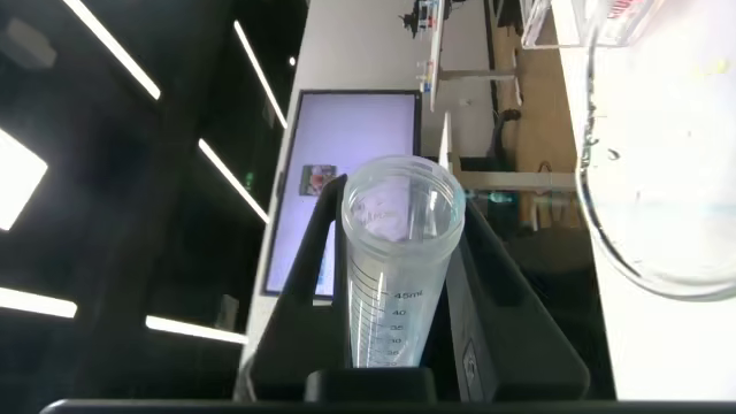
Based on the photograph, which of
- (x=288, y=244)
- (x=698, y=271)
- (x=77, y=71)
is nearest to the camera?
(x=698, y=271)

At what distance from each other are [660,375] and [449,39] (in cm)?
428.2

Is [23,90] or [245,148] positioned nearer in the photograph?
[23,90]

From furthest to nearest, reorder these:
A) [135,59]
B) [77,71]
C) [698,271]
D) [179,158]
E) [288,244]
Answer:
[179,158], [135,59], [77,71], [288,244], [698,271]

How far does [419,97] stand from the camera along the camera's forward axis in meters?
3.273

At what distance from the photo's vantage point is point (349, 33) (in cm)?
396.2

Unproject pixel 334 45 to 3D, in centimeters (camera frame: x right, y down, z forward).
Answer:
(-29.1, -170.4, 393.8)

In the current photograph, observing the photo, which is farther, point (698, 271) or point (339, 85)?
point (339, 85)

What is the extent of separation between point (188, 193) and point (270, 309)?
2.171m

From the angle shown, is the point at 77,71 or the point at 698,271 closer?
the point at 698,271

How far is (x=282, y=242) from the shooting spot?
115.68 inches

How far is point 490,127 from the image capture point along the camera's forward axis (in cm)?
350.3

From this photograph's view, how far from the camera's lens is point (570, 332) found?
2.435 feet

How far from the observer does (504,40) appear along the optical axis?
338.9 cm

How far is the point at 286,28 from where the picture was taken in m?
6.070

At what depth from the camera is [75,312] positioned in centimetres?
336.3

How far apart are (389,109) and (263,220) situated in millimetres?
3344

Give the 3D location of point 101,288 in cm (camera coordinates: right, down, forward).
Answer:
(-252.1, 79.9, 357.3)

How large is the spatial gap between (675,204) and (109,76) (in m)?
4.455

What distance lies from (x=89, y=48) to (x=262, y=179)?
9.175ft

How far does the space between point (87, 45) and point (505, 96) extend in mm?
3839

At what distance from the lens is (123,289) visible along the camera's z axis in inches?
148.87

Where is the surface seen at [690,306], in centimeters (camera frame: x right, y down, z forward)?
(17.7, 5.4, 19.8)
